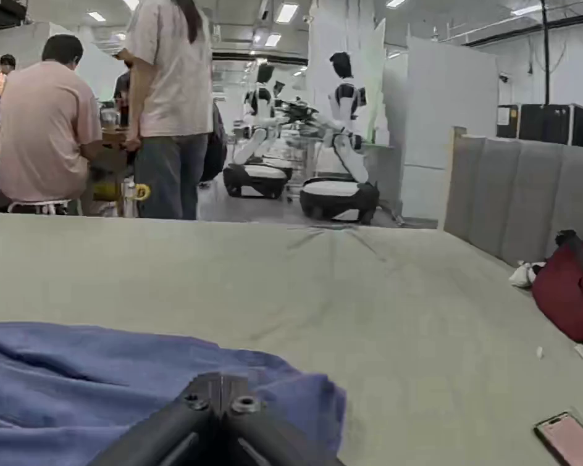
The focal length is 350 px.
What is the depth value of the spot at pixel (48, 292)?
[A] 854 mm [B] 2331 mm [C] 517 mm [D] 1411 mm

[C]

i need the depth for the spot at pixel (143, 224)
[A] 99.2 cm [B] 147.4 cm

[A]

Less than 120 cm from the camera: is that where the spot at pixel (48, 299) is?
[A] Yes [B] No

[A]

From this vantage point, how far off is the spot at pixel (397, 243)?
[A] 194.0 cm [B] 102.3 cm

[B]

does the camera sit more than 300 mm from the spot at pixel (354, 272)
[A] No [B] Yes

[B]

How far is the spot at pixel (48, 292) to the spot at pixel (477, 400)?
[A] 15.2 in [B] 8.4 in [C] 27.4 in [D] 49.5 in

[C]

